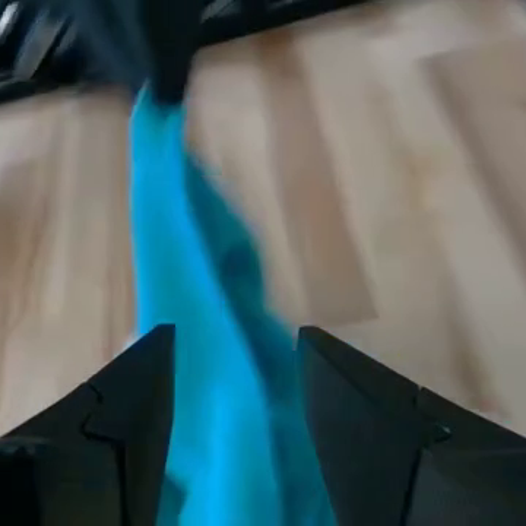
Determine the axial distance between the fingertips and the looped-pile teal microfiber towel at pixel (x=243, y=481).
A: 0.05 m B: 0.03 m C: 0.11 m D: 0.22 m

C: 0.11 m

For alignment with the looped-pile teal microfiber towel at pixel (x=243, y=481), how much vertical motion in the tool frame does the gripper need?
A: up 0.14 m B: down 0.14 m

B: down 0.14 m

